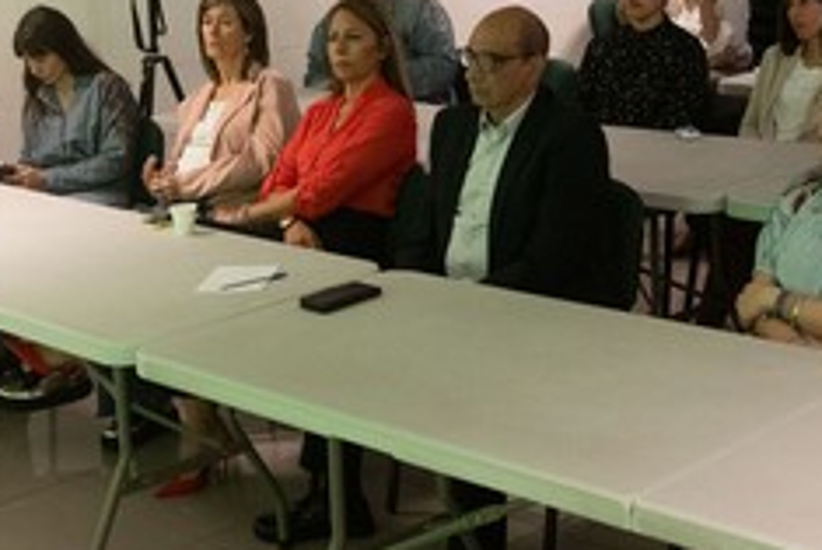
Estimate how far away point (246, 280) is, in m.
3.613
